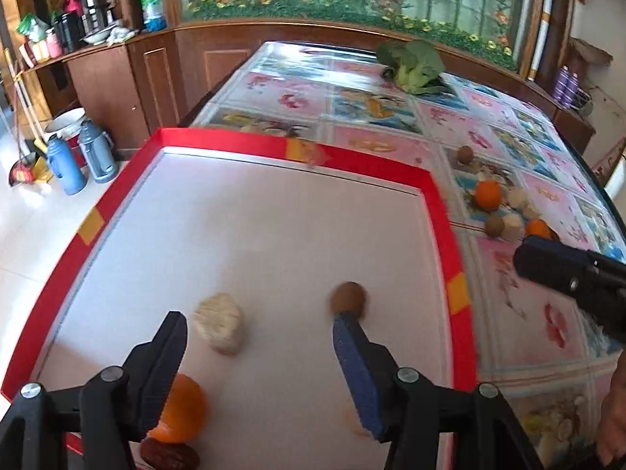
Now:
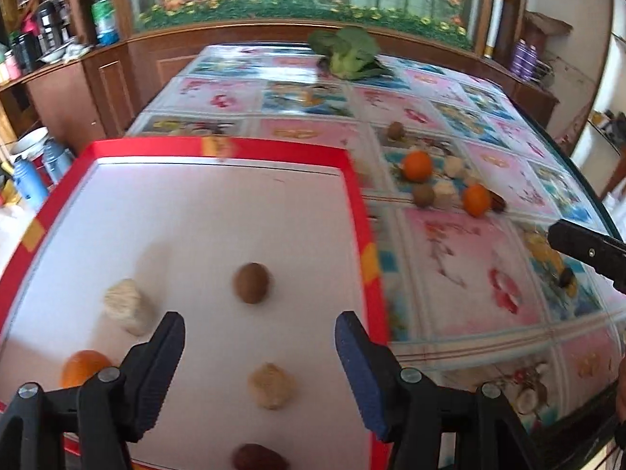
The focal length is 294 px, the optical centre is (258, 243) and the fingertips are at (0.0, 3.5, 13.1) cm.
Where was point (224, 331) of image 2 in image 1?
[319, 353]
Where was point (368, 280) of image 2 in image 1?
[455, 308]
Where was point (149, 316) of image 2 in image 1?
[242, 336]
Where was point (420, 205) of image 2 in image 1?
[490, 235]
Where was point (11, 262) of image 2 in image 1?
[66, 254]
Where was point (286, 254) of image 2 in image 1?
[378, 275]
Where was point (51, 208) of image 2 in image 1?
[113, 197]
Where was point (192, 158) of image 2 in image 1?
[275, 160]
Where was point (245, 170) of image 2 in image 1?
[328, 179]
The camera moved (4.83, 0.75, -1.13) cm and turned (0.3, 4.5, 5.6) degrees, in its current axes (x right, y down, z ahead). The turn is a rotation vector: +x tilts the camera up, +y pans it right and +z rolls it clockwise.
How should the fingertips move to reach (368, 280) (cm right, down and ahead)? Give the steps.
Match in image 1: (455, 308)
Lens distortion: too large to triangulate
Depth by eye ≈ 17.3 cm
Right of the camera ≈ 6.8 cm
Down from the camera ≈ 2.3 cm
From the fingertips = (right, down, depth) - fingertips = (6.8, 2.3, 17.3) - (0.0, 3.5, 13.1) = (6.8, -1.2, 4.2) cm
Would closing now pinch that exact spot? no
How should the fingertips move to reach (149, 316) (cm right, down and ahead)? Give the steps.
Match in image 1: (242, 336)
Lens distortion: too large to triangulate
Depth by eye ≈ 16.1 cm
Right of the camera ≈ -6.4 cm
Down from the camera ≈ 4.3 cm
From the fingertips = (right, down, depth) - fingertips = (-6.4, 4.3, 16.1) - (0.0, 3.5, 13.1) = (-6.4, 0.8, 3.0) cm
Would closing now pinch that exact spot? no
